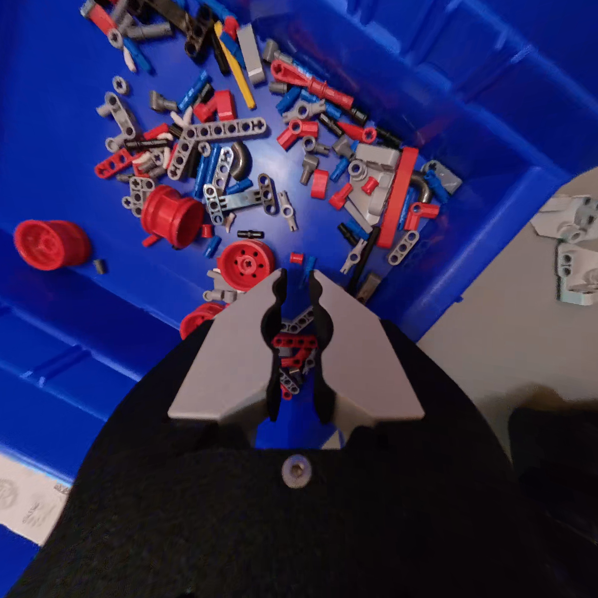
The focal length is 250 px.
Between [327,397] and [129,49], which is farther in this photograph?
[129,49]

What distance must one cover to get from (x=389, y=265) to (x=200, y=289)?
132 millimetres

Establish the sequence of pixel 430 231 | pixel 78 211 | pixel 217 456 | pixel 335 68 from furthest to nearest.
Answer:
pixel 78 211 → pixel 430 231 → pixel 335 68 → pixel 217 456

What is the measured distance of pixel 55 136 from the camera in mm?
154

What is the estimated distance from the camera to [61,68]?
0.468 feet

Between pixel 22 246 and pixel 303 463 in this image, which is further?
pixel 22 246

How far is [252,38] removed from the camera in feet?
0.41

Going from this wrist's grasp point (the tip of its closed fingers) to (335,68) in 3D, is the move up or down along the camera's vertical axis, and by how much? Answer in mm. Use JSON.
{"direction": "up", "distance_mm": 95}

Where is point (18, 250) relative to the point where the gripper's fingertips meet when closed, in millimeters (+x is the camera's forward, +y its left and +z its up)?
(5, 176, 16)

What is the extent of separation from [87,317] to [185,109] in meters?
0.14

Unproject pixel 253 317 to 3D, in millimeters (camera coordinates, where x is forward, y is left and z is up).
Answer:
(97, 18, -7)

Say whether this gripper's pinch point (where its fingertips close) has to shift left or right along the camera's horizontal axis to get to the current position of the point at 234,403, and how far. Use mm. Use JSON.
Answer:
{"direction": "left", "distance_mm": 17}

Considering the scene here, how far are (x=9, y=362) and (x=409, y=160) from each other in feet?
0.74

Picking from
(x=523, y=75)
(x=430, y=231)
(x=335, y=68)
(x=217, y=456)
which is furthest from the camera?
(x=430, y=231)

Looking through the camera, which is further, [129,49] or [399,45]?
[129,49]

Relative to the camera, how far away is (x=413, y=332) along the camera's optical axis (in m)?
0.12

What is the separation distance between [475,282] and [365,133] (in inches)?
4.59

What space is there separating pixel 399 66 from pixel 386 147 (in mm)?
38

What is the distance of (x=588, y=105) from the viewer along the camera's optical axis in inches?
2.83

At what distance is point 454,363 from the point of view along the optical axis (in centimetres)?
18.5

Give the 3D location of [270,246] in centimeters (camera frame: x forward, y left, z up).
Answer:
(16.5, 1.9, 3.5)

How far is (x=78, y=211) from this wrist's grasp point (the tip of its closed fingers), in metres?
0.15

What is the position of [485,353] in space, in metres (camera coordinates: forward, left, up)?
(0.180, -0.134, -0.040)

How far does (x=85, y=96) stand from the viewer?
0.15 metres

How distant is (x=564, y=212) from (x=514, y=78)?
0.364 feet

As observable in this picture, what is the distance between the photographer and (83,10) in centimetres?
12.9

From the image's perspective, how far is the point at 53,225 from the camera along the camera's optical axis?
157mm
